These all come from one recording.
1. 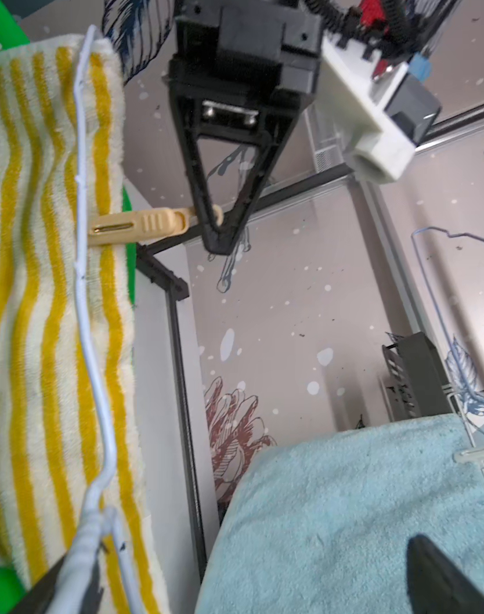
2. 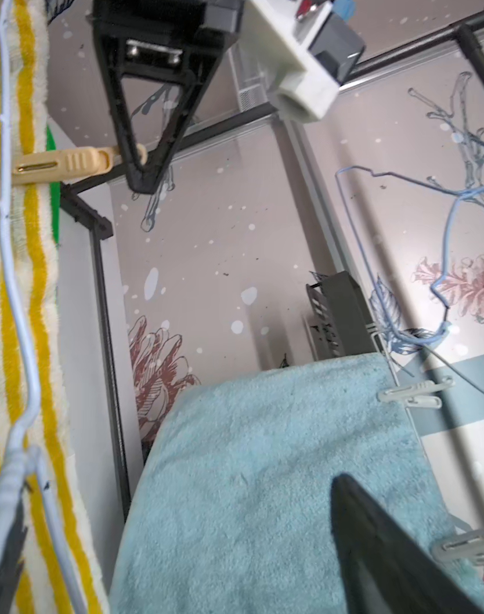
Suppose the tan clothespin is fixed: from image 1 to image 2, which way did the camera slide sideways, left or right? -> right
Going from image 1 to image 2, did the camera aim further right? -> yes
